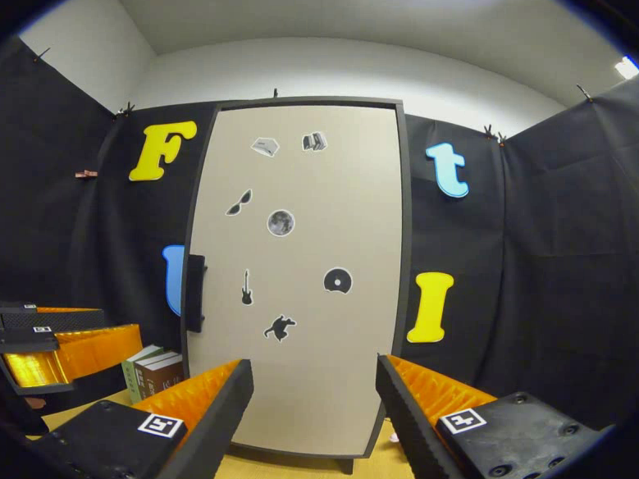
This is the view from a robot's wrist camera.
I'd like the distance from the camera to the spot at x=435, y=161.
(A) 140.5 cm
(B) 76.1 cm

(B) 76.1 cm

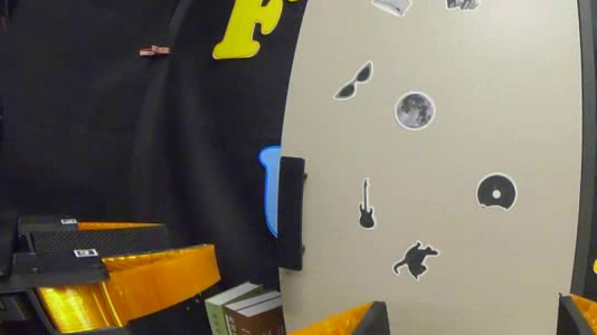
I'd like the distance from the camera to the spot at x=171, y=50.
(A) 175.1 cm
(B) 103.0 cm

(B) 103.0 cm

